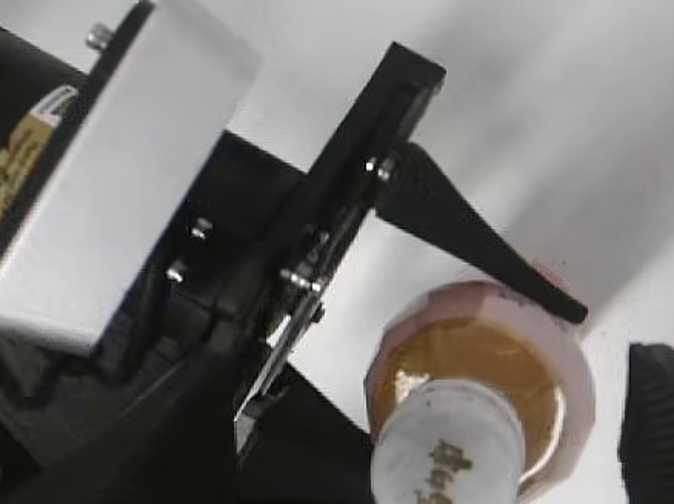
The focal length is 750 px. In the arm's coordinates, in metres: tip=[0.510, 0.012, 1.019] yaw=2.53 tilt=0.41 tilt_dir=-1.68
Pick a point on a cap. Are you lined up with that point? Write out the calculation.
Cap: pixel (448, 463)
Spot straight below the gripper: (484, 326)
Offset right in the picture: about -0.001 m
Offset up in the picture: about -0.019 m
Picture right, in the arm's axes = (cos(yaw), sin(yaw)) = (cos(2.53), sin(2.53)) = (-0.819, 0.574)
Picture up, in the arm's axes = (-sin(yaw), cos(yaw)) = (-0.574, -0.819)
Move = offset right * picture right + offset up * picture up = -0.001 * (-0.819, 0.574) + (-0.019) * (-0.574, -0.819) = (0.012, 0.015) m
New position = tip + move = (0.510, 0.012) + (0.012, 0.015) = (0.522, 0.027) m
Length of the move = sqrt(0.012^2 + 0.015^2) = 0.019 m
Lined up (within 0.02 m)? 0.019 < 0.02, so yes
